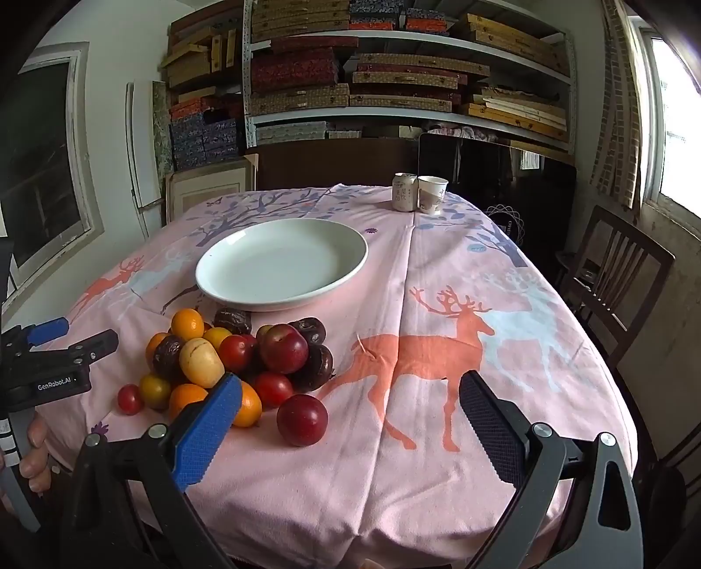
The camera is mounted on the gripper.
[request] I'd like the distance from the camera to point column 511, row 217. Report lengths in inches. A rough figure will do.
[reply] 49 inches
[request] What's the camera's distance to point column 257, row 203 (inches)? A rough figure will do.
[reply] 29 inches
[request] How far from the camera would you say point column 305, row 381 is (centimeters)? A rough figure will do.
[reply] 22 centimeters
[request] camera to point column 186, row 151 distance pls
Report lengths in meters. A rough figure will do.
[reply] 1.32 meters
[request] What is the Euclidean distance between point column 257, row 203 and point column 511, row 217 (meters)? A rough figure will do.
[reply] 1.27 meters
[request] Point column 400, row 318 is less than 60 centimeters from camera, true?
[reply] Yes
